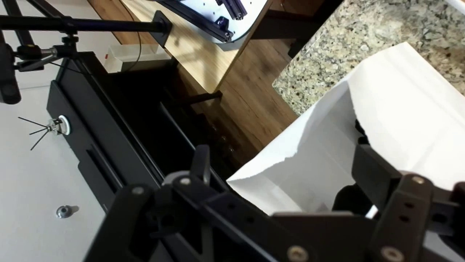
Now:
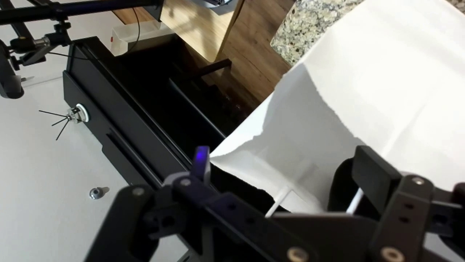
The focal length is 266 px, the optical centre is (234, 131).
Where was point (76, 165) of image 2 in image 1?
[46, 179]
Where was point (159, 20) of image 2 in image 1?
[163, 46]
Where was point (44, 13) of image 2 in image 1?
[54, 25]
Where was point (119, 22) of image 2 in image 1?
[116, 42]
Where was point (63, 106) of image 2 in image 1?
[44, 115]
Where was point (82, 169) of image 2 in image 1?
[53, 183]
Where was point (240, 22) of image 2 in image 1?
[236, 59]
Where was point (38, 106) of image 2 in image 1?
[17, 113]
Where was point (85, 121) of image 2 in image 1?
[66, 134]
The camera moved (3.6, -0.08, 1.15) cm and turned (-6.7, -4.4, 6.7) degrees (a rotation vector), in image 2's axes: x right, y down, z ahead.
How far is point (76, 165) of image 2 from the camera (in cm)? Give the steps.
Match in image 1: (46, 179)
Lens distortion: small
Without the rotation = (46, 179) rotated by (6.7, 4.4, -6.7) degrees = (83, 165)
Disparity in x = 83 - 76 = 7 px, too small to triangulate
Estimated depth: about 158.7 cm
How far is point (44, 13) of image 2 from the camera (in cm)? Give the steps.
Match in image 1: (54, 25)
Lens distortion: small
Without the rotation = (54, 25) rotated by (6.7, 4.4, -6.7) degrees = (62, 15)
Disparity in x = 62 - 44 = 18 px
Pixels from centre = 62 - 234 = -172 px
Depth = (focal length * move right - pixels from centre * move ahead) / disparity = (266 * 3.6 - (-172) * 1.15) / 18 = (957.6 - (-197.8)) / 18 = 1155.4 / 18 = 64.2 cm
